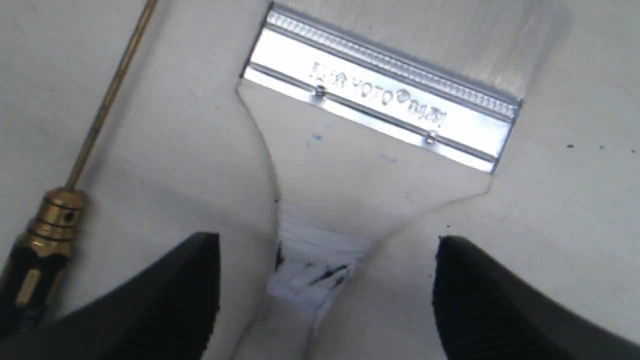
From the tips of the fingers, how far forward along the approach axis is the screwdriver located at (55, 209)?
30 millimetres.
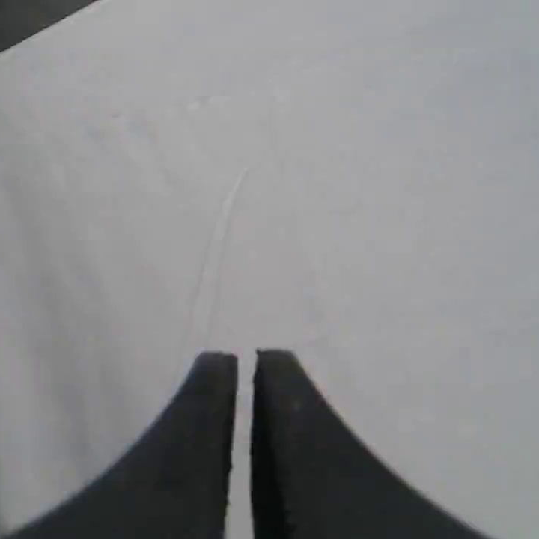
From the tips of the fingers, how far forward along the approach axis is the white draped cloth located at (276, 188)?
382 millimetres.
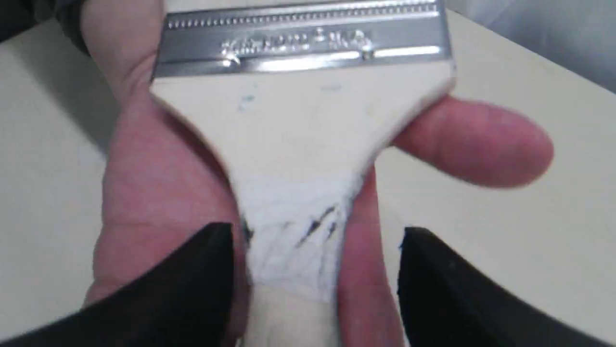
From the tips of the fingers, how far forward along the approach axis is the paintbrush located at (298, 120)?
10 millimetres.
